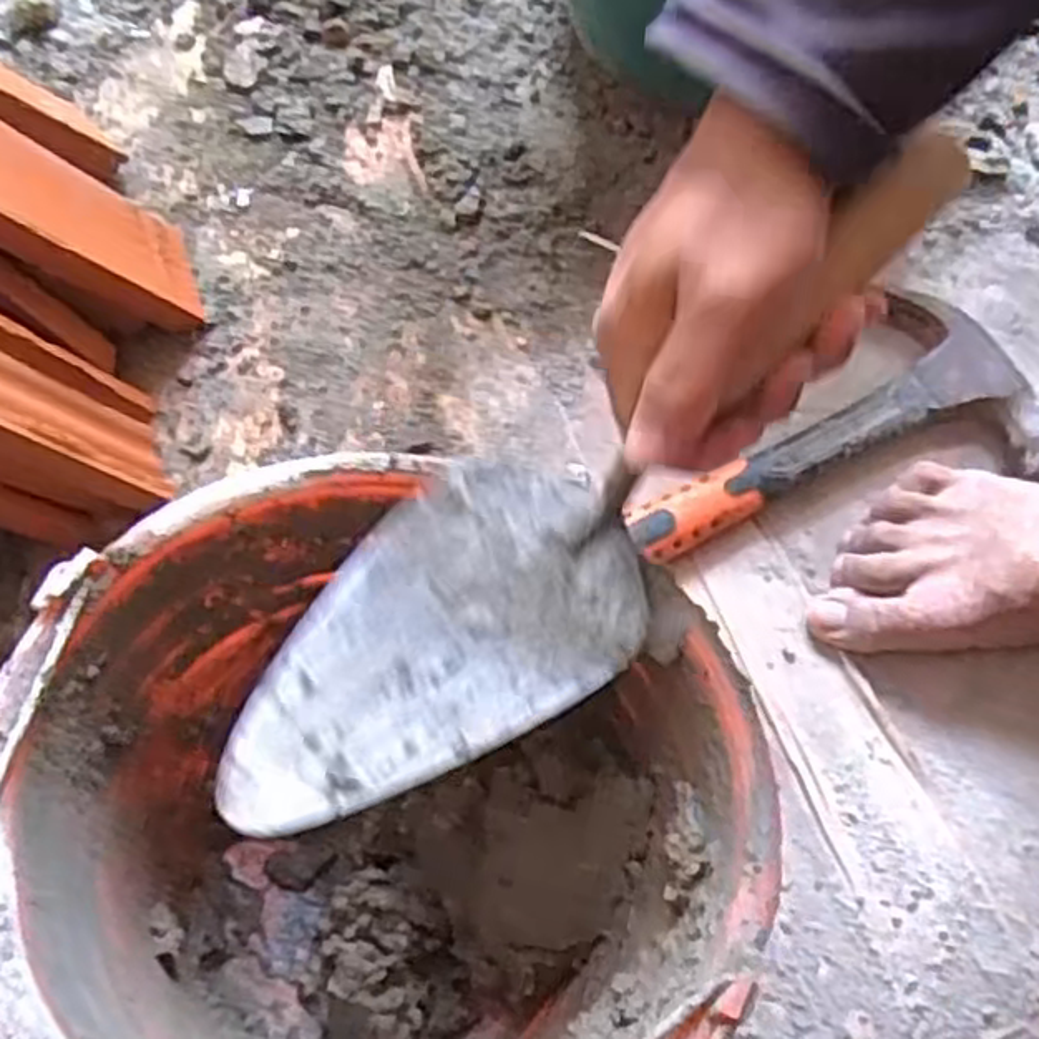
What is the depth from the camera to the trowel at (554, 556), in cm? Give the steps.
Edges: (258, 686), (964, 184)
True size across the line of sight ~ 28.2 cm
Apparent size = sqrt((964 - 258)**2 + (686 - 184)**2) = 866 px
Focal length ~ 1090 px
Depth = focal length * true size / apparent size = 1090 * 28.2 / 866 = 35.5 cm
